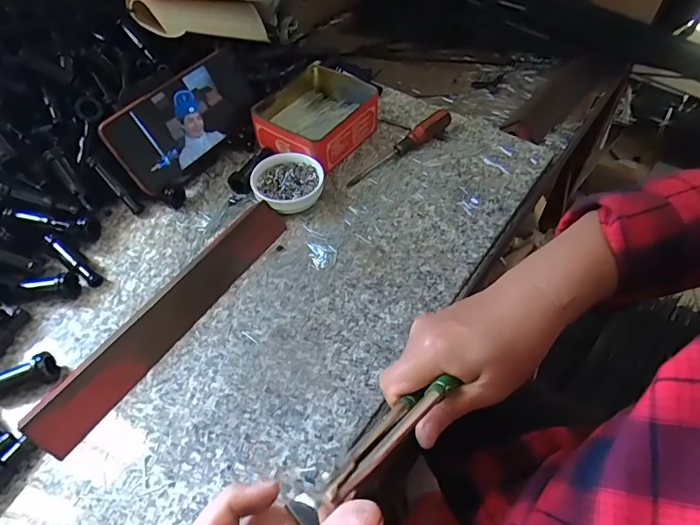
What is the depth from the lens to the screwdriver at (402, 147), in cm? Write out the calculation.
Edges: (346, 187), (450, 113)
Real span parallel to the image plane ≈ 14.1 cm
Apparent span = sqrt((450 - 346)^2 + (187 - 113)^2) = 128 px
Focal length ≈ 460 px
Distance = focal length * real span / apparent span = 460 * 14.1 / 128 = 50.7 cm
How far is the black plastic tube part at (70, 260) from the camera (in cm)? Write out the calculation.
Edges: (44, 235), (101, 283)
Real span parallel to the image plane ≈ 6.7 cm
Apparent span = sqrt((101 - 44)^2 + (283 - 235)^2) = 75 px
Distance = focal length * real span / apparent span = 460 * 6.7 / 75 = 41.1 cm
